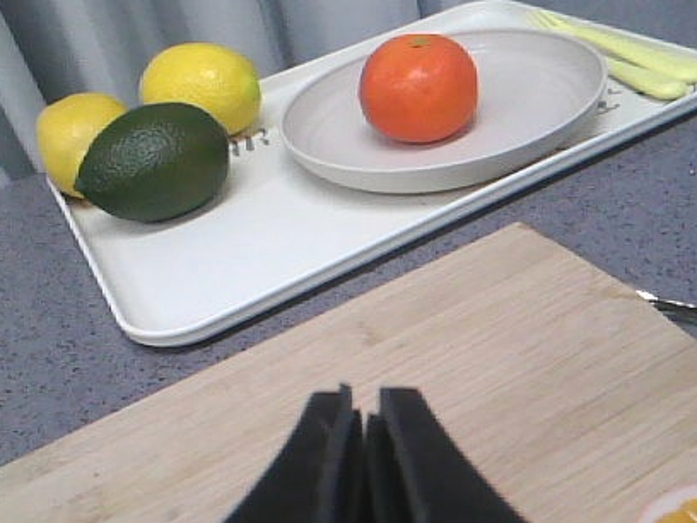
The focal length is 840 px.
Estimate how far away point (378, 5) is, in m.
0.694
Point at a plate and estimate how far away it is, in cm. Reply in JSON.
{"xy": [542, 81], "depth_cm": 54.6}
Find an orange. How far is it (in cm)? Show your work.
Position in the image: (417, 86)
Endpoints: (359, 88), (477, 88)
Apparent size = 477 − 359 = 118 px
True size ≈ 6.9 cm
Distance = focal length × true size ÷ apparent size = 840 × 6.9 ÷ 118 = 49.1 cm
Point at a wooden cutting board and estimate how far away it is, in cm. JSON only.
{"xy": [576, 397], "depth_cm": 29.2}
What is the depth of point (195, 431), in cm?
31.8
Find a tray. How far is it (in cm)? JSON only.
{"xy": [284, 231], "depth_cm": 45.9}
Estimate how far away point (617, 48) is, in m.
0.550
